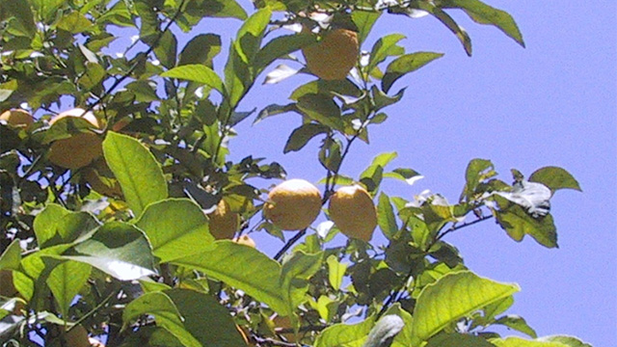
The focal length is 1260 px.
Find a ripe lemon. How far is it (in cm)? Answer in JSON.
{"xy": [76, 144], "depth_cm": 157.7}
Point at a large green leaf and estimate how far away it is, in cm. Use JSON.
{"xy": [240, 271], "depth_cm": 121.5}
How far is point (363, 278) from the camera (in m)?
1.686
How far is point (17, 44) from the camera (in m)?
1.637
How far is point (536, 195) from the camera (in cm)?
158.0
